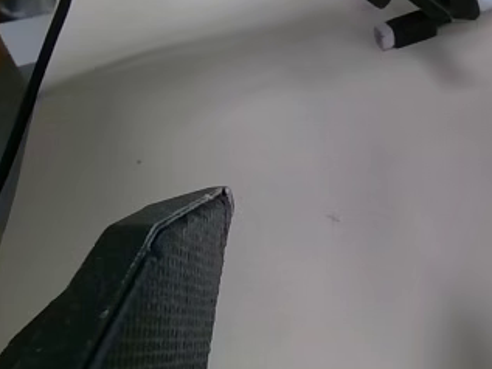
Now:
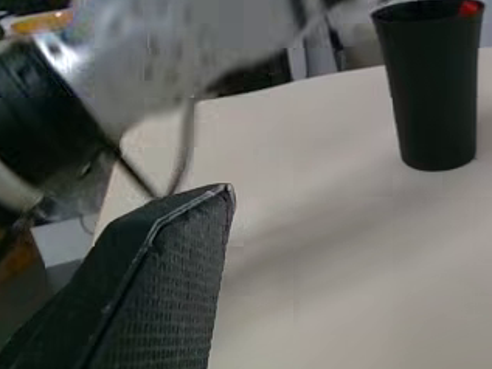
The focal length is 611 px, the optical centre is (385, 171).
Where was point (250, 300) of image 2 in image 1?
[231, 25]
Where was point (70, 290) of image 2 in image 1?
on the gripper
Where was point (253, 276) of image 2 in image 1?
[233, 7]
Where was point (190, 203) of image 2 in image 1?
on the gripper
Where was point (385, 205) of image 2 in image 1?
out of view
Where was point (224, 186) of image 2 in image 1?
on the gripper
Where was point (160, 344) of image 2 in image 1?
on the gripper
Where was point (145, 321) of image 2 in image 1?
on the gripper
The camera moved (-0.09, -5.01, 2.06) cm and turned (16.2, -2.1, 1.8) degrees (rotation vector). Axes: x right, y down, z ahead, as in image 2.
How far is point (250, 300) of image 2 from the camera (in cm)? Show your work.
In image 1: (231, 25)
Lens distortion: small
Corrected for the turn = (231, 25) rotated by (-16.2, 2.1, -1.8) degrees = (257, 205)
Parallax in y = 205 − 300 = -95 px
Pixels from centre = 205 − 171 = 34 px
Depth = (focal length × move down − pixels from centre × move ahead) ÷ parallax = (611 × (-5.01) − 34 × 2.06) ÷ (-95) = (-3061.11 − 70.04) ÷ (-95) = -3131.15 ÷ (-95) = 33.0 cm
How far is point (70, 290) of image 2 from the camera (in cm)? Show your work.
In image 1: it moves with the camera, so can't triangulate
Depth ≈ 6.5 cm
